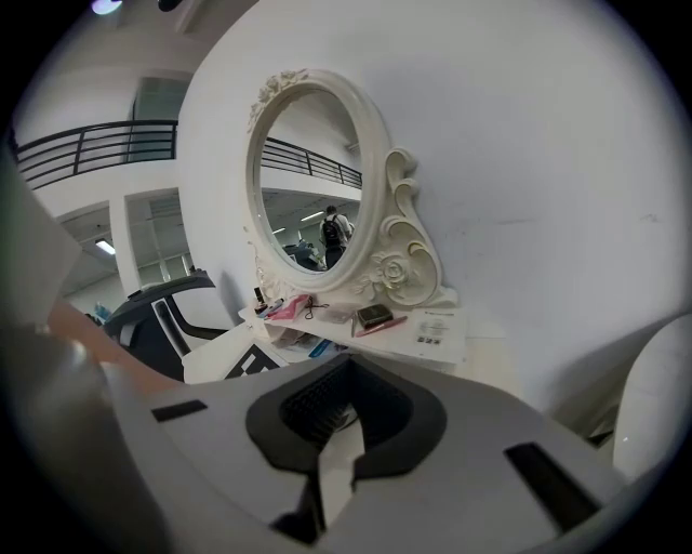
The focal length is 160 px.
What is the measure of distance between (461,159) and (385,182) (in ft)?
0.51

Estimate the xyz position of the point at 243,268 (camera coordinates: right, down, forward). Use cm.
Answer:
(-54.6, -3.8, 75.1)

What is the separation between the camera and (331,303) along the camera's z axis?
0.47 metres

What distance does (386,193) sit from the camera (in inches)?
11.37

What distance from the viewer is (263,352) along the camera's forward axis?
17.98 inches

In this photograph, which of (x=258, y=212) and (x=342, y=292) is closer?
(x=342, y=292)

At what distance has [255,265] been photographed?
671mm

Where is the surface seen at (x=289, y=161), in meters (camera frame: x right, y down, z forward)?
(-1.362, -2.532, 3.072)

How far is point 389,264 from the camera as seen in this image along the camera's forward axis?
32.5 cm

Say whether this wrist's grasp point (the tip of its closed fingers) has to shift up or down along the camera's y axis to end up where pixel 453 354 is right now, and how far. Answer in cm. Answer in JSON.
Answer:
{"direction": "down", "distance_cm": 5.7}

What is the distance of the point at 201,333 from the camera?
638 millimetres

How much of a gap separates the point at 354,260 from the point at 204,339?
882mm

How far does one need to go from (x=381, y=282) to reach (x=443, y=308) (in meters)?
0.14

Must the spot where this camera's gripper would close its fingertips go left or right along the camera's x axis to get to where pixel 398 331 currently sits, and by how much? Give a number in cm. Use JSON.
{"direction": "right", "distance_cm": 9.4}

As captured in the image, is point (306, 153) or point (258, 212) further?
point (306, 153)

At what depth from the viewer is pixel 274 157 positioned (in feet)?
8.96

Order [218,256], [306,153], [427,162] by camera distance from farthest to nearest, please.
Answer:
[306,153]
[218,256]
[427,162]

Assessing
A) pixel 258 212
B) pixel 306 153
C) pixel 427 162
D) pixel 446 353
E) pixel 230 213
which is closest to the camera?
pixel 446 353

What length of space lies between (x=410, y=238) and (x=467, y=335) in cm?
26.8

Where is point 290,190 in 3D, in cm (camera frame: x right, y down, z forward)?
(-125.5, -177.0, 306.6)

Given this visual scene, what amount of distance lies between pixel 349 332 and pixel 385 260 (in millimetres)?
165

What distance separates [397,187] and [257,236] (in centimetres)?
49.6

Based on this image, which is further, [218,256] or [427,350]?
[218,256]

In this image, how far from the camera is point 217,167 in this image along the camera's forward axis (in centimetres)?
60.2

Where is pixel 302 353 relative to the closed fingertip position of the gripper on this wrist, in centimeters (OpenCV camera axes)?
(-12.9, 16.3, 31.8)

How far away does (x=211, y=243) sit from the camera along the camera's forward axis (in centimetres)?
91.2

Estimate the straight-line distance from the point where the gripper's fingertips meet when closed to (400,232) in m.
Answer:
0.26
